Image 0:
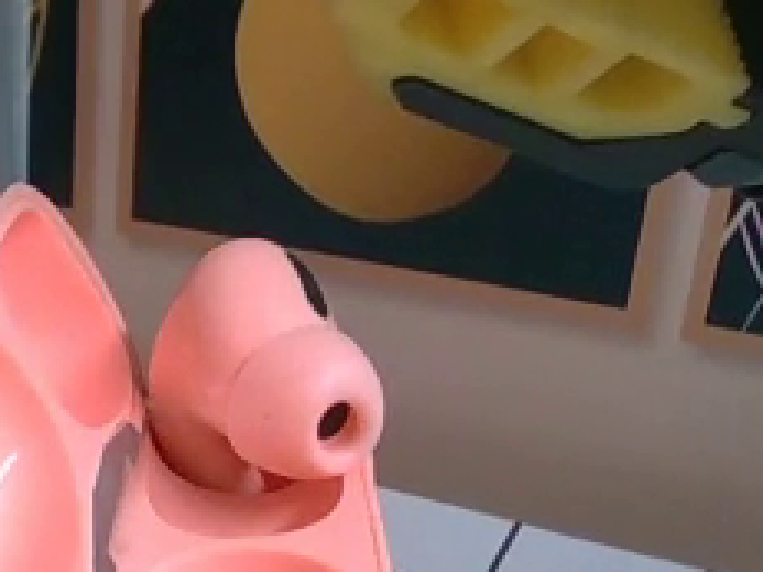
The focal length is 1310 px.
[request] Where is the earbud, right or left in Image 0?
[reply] left
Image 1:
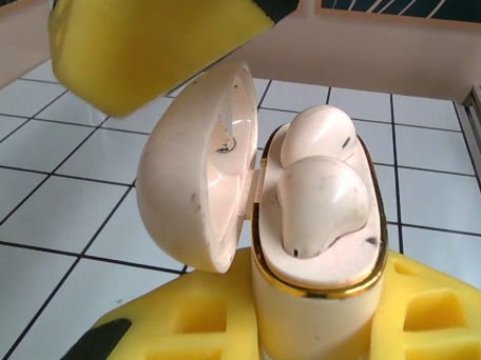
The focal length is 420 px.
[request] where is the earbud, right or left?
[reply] right
